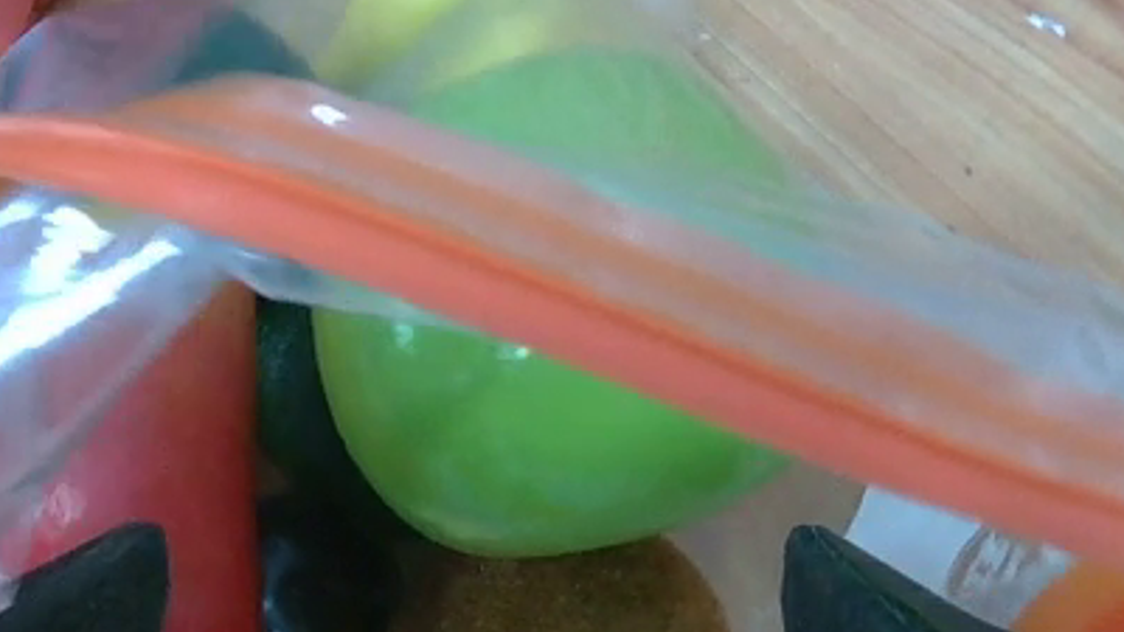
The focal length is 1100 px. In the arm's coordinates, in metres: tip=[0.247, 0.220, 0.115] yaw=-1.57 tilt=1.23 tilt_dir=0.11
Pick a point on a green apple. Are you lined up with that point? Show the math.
Green apple: pixel (504, 450)
Where the gripper would land if lowered straight down: (560, 608)
Error right in the image ~ 0.006 m, after correcting for the viewing angle (in raw pixels, the point is left of the landing spot)
Error up in the image ~ 0.013 m
Image right, in the arm's axes = (cos(yaw), sin(yaw)) = (cos(-1.57), sin(-1.57)) = (0.001, -1.000)
Image up, in the arm's axes = (-sin(yaw), cos(yaw)) = (1.000, 0.001)
Move = error right * image right + error up * image up = 0.006 * (0.001, -1.000) + 0.013 * (1.000, 0.001) = (0.013, -0.006) m
Target = tip + move = (0.247, 0.220) + (0.013, -0.006) = (0.260, 0.214) m
Length of the move = sqrt(0.013**2 + (-0.006)**2) = 0.014 m
Lined up (within 0.02 m)? 0.014 < 0.02, so yes
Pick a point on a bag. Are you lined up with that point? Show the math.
Bag: pixel (597, 332)
Where the gripper would land if lowered straight down: (560, 608)
Error right in the image ~ 0.032 m
Error up in the image ~ 0.003 m
Image right, in the arm's axes = (cos(yaw), sin(yaw)) = (cos(-1.57), sin(-1.57)) = (0.001, -1.000)
Image up, in the arm's axes = (-sin(yaw), cos(yaw)) = (1.000, 0.001)
Move = error right * image right + error up * image up = 0.032 * (0.001, -1.000) + 0.003 * (1.000, 0.001) = (0.003, -0.032) m
Target = tip + move = (0.247, 0.220) + (0.003, -0.032) = (0.250, 0.188) m
Length of the move = sqrt(0.003**2 + (-0.032)**2) = 0.032 m
Lined up (within 0.02 m)? 0.032 >= 0.02, so no
